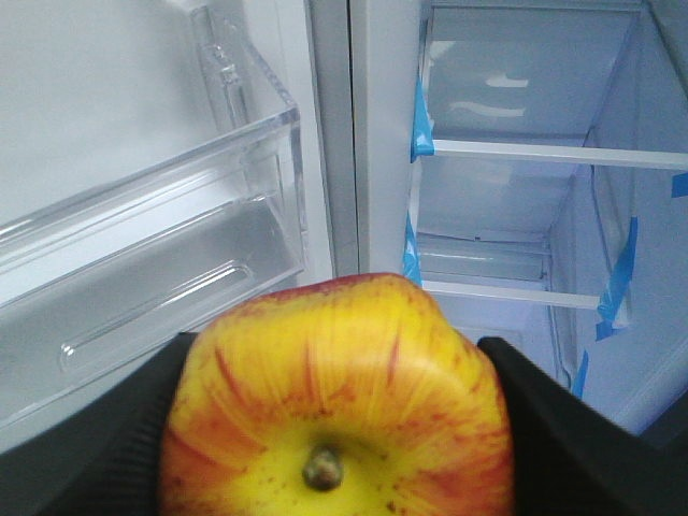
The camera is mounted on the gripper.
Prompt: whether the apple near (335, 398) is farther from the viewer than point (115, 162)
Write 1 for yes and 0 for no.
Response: 0

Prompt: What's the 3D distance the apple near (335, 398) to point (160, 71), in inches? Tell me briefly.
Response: Just about 7.7 inches.

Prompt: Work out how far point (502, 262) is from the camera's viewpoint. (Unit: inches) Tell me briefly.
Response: 45.6 inches or so.

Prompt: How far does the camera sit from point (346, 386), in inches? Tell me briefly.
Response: Approximately 3.2 inches.

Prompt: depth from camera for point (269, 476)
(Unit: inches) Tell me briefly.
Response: Roughly 2.6 inches from the viewpoint.

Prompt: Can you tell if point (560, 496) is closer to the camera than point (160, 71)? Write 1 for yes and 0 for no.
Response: 1

